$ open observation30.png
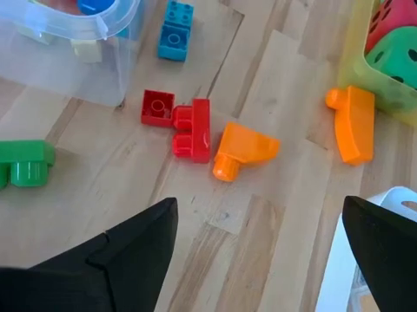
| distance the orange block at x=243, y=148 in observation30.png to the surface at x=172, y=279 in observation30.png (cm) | 14.8 |
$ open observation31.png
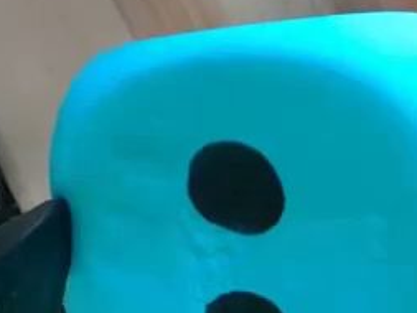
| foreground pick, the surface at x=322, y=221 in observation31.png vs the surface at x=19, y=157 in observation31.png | surface at x=322, y=221 in observation31.png |
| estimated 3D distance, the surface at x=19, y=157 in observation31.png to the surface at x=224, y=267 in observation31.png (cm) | 9.4 |
